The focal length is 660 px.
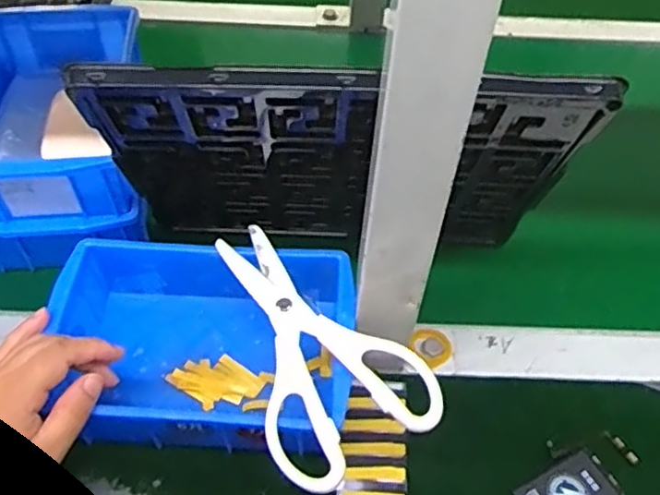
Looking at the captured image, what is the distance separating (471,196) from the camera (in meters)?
0.473

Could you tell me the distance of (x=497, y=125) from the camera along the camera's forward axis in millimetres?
379

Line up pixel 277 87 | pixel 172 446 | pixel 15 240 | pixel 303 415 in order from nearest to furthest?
pixel 277 87 < pixel 303 415 < pixel 172 446 < pixel 15 240

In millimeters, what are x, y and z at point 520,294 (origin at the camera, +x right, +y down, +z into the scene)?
(154, 38, 533)

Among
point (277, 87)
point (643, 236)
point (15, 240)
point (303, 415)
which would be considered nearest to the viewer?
point (277, 87)

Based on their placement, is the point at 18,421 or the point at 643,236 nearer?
the point at 18,421

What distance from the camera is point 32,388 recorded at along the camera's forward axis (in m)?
0.366

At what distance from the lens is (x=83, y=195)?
1.549 ft

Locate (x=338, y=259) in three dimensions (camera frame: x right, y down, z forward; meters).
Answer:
(0.006, 0.008, 0.464)

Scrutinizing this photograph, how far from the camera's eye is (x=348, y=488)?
42.8cm

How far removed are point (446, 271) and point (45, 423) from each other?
31.5 cm

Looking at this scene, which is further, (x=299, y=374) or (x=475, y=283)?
(x=475, y=283)

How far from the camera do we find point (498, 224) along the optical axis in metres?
0.518

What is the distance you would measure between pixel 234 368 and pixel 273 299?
73 mm

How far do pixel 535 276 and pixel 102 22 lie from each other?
435mm

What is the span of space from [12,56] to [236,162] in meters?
0.273

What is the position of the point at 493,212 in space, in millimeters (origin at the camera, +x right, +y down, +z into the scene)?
(123, -26, 496)

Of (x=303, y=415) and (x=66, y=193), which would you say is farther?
(x=66, y=193)

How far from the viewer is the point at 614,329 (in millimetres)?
514

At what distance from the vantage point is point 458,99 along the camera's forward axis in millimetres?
292

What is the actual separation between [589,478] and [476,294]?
15.9 centimetres

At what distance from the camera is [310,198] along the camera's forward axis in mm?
494

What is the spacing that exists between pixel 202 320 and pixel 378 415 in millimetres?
149
